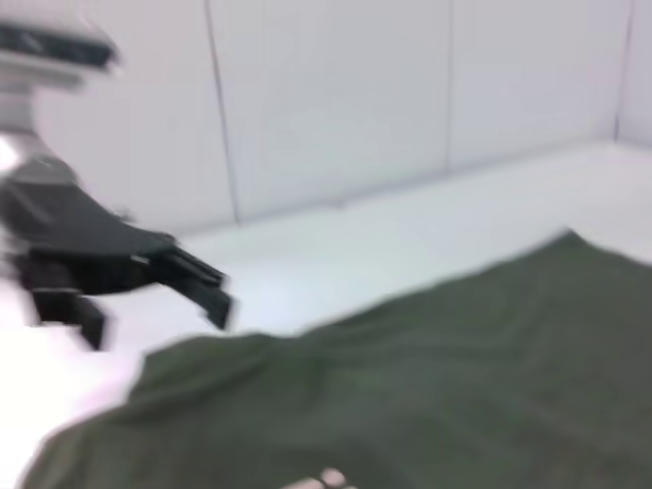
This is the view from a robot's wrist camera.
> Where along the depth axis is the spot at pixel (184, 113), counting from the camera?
0.832m
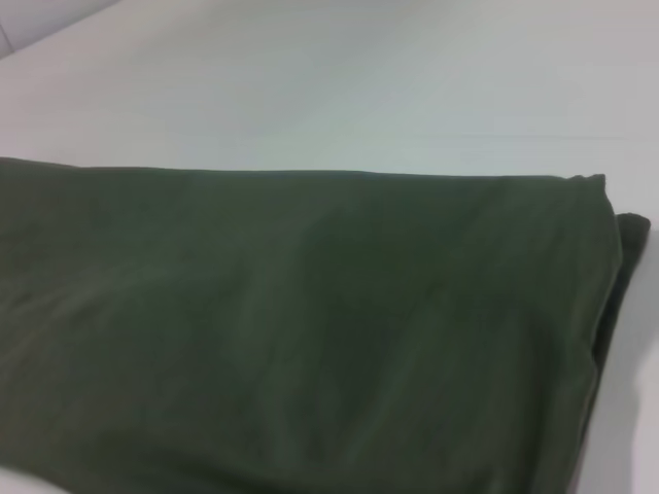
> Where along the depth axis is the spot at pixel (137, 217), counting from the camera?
0.414m
